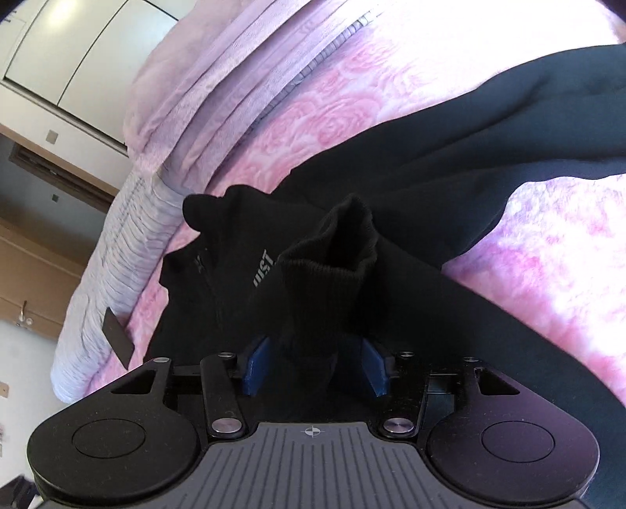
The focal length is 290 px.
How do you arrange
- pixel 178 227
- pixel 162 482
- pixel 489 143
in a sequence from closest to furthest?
pixel 162 482
pixel 489 143
pixel 178 227

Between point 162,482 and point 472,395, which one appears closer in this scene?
point 162,482

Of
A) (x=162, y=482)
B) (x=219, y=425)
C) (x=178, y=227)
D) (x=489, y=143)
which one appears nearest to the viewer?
(x=162, y=482)

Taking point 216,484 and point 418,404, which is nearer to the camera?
point 216,484

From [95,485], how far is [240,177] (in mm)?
459

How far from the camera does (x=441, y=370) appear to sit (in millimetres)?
86

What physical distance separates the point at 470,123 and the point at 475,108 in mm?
19

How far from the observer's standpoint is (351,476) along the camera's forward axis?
44 mm

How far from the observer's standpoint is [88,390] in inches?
26.98

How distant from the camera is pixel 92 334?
2.027 ft

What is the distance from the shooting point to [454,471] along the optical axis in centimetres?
4.1

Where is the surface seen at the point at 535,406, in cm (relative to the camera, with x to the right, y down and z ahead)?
(6.0, 3.4, 5.4)

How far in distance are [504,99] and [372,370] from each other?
241mm

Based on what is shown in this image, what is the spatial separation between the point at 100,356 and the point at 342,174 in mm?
760

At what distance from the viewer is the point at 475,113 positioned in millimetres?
188

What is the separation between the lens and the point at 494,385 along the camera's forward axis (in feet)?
0.237

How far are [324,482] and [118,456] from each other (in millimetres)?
41

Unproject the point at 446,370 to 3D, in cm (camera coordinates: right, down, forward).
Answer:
(4.6, 3.1, 8.6)

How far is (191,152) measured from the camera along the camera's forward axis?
0.441m

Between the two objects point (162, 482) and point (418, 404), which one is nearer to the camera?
point (162, 482)

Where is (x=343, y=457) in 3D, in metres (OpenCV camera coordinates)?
(0.007, 0.036, 0.050)

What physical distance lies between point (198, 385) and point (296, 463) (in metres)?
0.048

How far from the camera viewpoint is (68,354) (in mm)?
622
